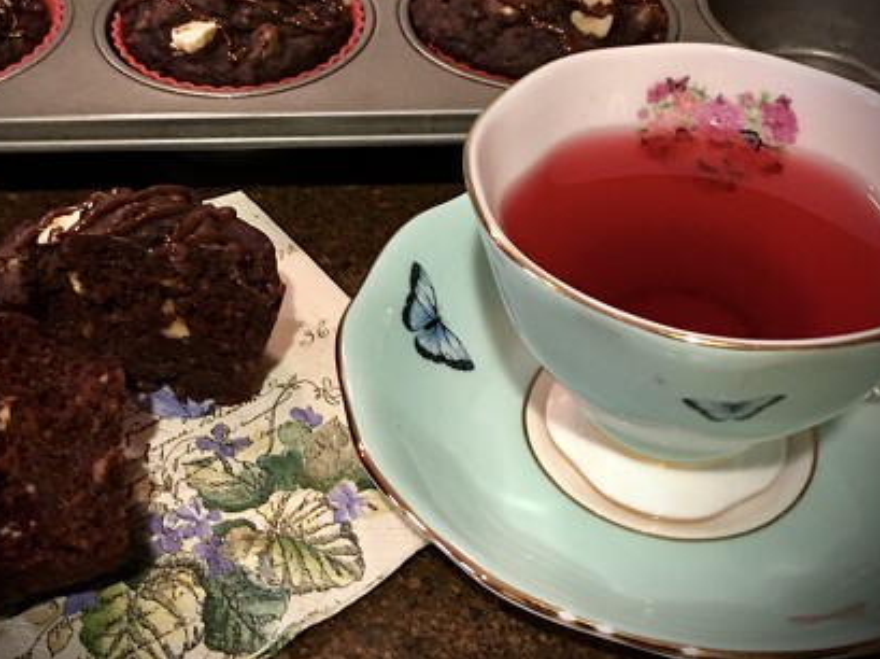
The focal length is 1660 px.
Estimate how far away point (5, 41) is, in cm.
46.3
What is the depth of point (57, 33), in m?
0.475
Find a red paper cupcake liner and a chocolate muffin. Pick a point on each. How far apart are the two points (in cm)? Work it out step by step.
Red paper cupcake liner: at (246, 87), depth ≈ 45.8 cm
Chocolate muffin: at (147, 289), depth ≈ 37.4 cm
Difference in the image plane ≈ 5.5 cm
Depth difference = 45.8 - 37.4 = 8.4 cm
Straight-line distance = sqrt(difference in the image plane^2 + depth difference^2) = sqrt(5.5^2 + 8.4^2) = 10.0 cm
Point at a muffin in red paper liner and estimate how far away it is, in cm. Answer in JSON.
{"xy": [530, 1], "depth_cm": 46.0}
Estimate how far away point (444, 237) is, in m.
0.362
